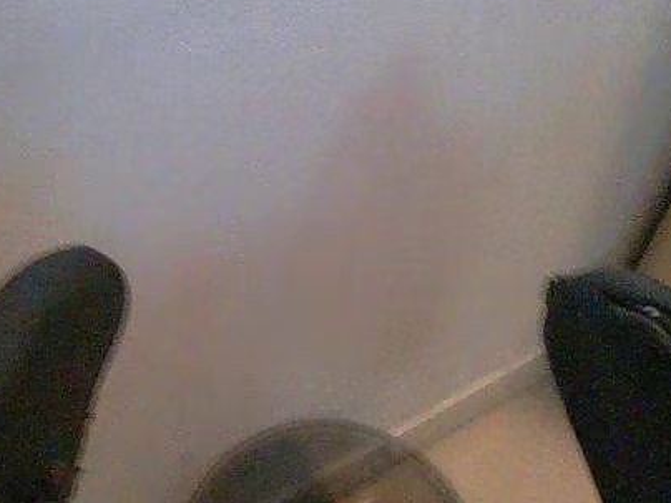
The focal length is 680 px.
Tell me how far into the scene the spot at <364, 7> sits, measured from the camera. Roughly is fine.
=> Approximately 328mm
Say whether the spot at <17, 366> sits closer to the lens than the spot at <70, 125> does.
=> Yes
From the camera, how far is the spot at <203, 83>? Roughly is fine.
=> Approximately 304mm
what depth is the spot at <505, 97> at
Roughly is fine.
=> Approximately 447mm
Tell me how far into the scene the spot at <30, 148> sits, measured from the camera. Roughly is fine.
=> Approximately 274mm
